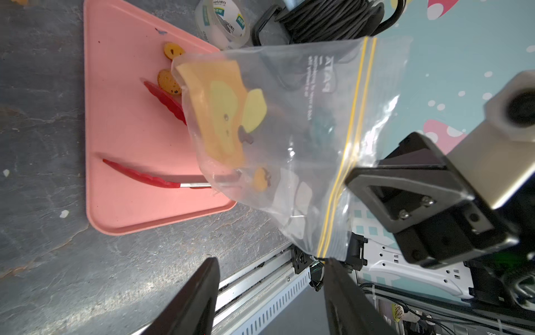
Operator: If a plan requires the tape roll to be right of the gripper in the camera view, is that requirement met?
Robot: no
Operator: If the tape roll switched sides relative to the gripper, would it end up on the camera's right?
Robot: yes
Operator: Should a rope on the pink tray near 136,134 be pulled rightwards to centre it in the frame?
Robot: yes
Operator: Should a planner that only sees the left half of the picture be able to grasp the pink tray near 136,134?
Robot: yes
